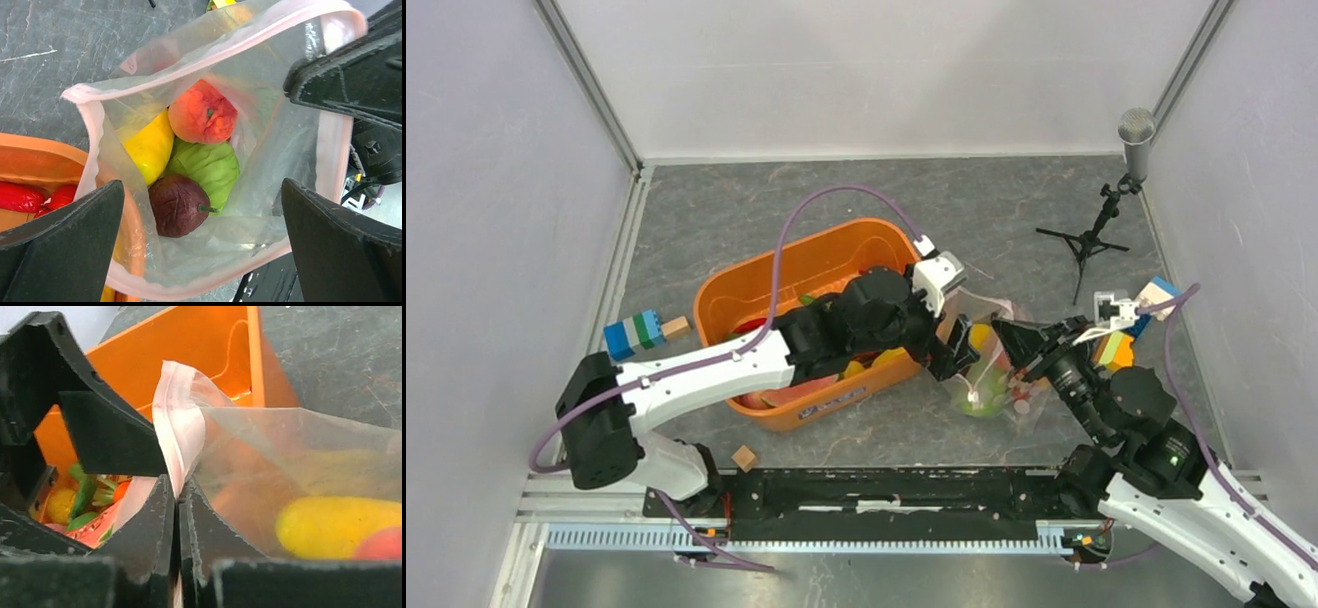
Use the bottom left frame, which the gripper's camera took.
Operator: How far away does the pink zipper strip near (181, 418) sit from the point where this was shot?
Robot: 13.6 cm
Operator: Which of the spot at pixel (193, 557) and the spot at pixel (25, 524) is the camera farther from?
Robot: the spot at pixel (25, 524)
Operator: does the spot at pixel (297, 376) sit further than 27 cm away from the lens
Robot: yes
Operator: The spot at pixel (136, 438): less than 50 cm from camera?
Robot: yes
